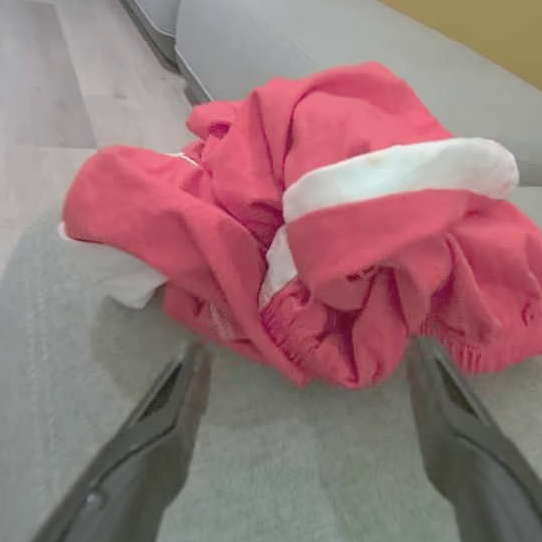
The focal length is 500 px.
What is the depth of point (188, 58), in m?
1.364
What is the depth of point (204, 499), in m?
0.187
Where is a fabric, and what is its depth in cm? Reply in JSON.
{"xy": [262, 19], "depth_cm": 100.2}
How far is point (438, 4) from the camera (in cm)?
134.7
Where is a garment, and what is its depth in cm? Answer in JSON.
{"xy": [333, 236], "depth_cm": 17.9}
